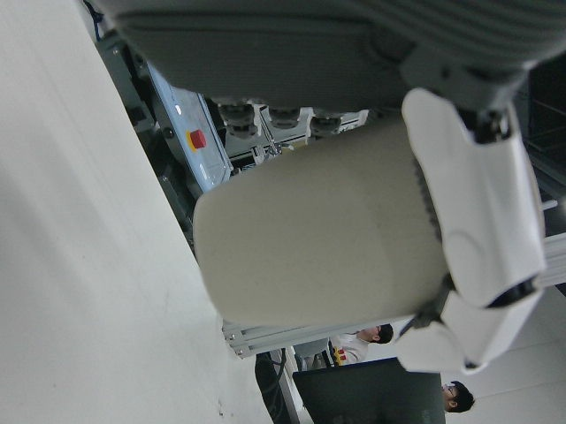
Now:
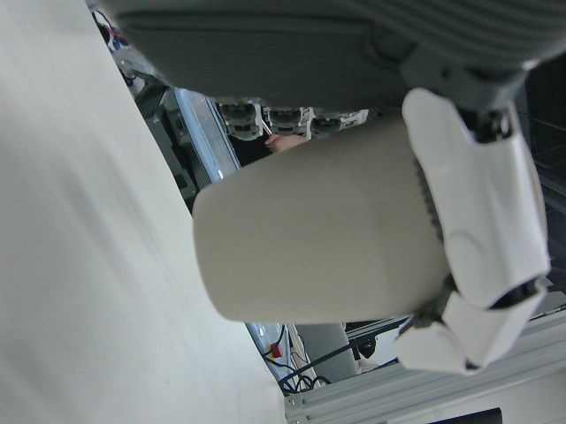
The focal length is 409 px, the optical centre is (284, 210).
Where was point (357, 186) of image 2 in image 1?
moved
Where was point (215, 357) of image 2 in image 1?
[146, 263]
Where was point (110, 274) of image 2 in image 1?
[33, 163]
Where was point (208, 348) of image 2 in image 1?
[139, 254]
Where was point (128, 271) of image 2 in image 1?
[54, 166]
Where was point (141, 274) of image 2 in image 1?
[68, 172]
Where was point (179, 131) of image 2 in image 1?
[138, 65]
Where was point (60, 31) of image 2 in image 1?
out of view
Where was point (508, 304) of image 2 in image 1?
on the gripper
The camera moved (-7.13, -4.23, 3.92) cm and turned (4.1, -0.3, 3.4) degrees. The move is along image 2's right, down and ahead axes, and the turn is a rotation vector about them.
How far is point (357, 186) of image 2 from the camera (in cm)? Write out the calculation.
Same point in image 1: it moved, so can't triangulate
Estimated depth: about 10.6 cm
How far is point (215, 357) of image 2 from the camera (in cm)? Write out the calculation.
Same point in image 1: (146, 263)
Lens distortion: small
With the camera's turn undone = (146, 263) rotated by (-4.1, 0.3, -3.4) degrees = (151, 301)
Parallax in x = 151 - 215 = -64 px
Pixels from centre = 151 - 284 = -133 px
Depth = (focal length * move right - pixels from centre * move ahead) / parallax = (409 * (-7.13) - (-133) * 3.92) / (-64) = (-2916.17 - (-521.36)) / (-64) = -2394.81 / (-64) = 37.4 cm
